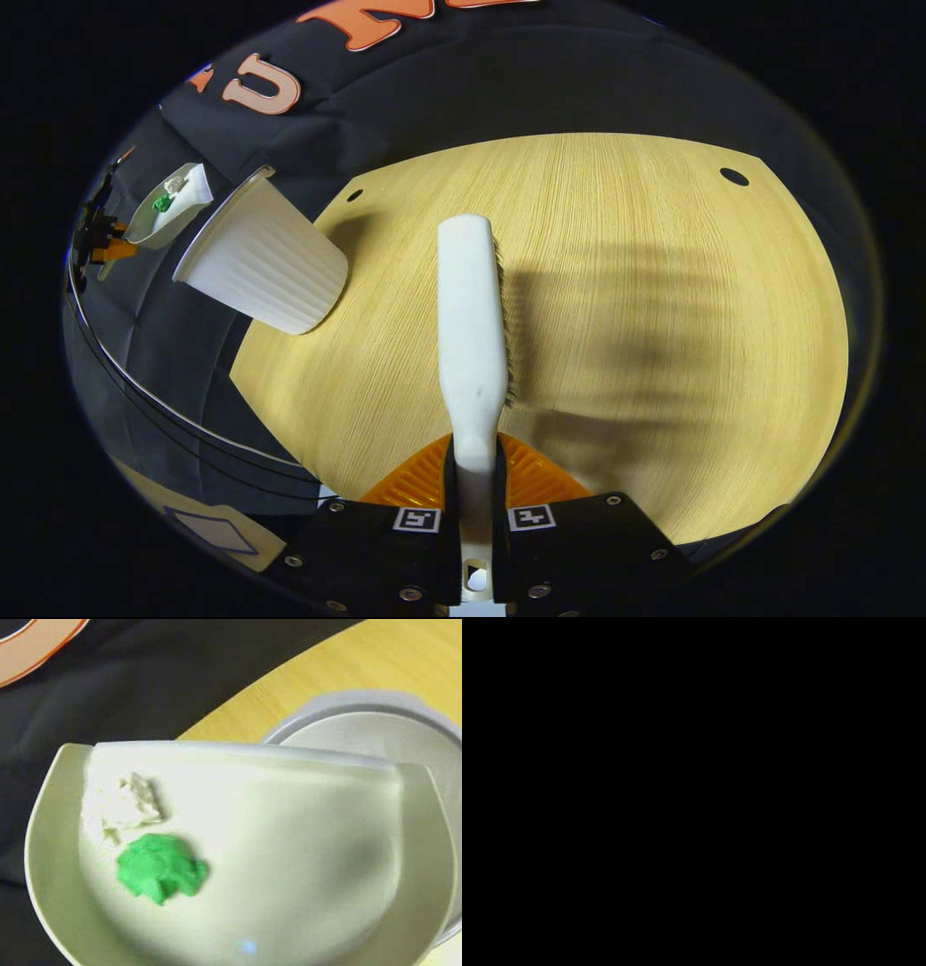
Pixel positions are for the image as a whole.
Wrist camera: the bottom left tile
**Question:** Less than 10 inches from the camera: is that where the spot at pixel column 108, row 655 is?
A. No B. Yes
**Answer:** A

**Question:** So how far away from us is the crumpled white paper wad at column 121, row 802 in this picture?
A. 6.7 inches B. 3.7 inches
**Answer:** A

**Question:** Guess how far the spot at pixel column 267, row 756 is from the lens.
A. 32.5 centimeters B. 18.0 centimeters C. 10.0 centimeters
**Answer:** B

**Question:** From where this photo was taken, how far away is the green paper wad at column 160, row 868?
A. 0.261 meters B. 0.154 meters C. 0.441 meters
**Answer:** B

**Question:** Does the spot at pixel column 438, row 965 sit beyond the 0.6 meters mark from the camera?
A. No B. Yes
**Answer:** A

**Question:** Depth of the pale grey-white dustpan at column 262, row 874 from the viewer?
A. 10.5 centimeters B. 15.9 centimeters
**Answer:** B

